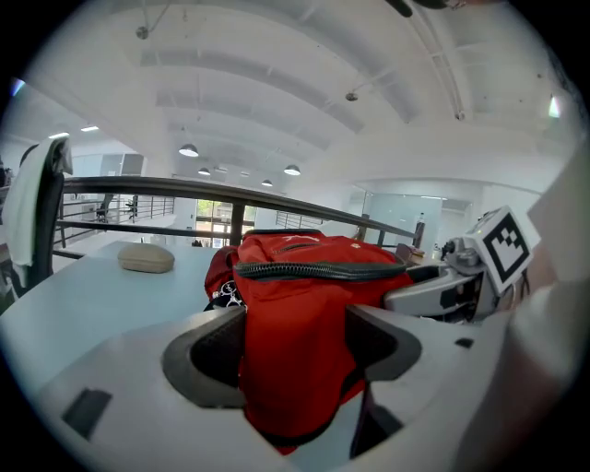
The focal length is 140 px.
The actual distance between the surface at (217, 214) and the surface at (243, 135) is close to 16 ft.
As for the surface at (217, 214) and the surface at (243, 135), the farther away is the surface at (217, 214).
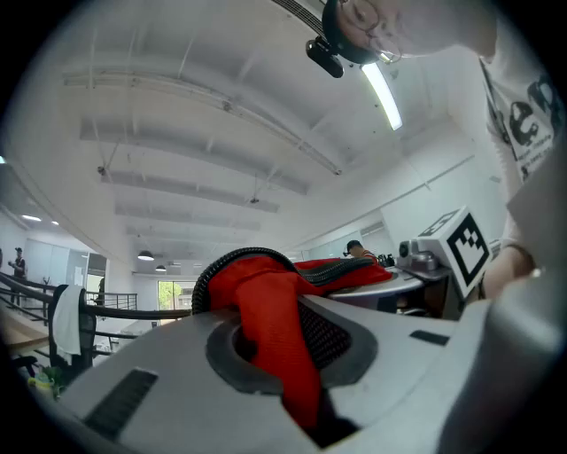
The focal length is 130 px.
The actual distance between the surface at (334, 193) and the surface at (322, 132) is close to 5 ft.
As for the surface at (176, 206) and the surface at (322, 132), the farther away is the surface at (176, 206).
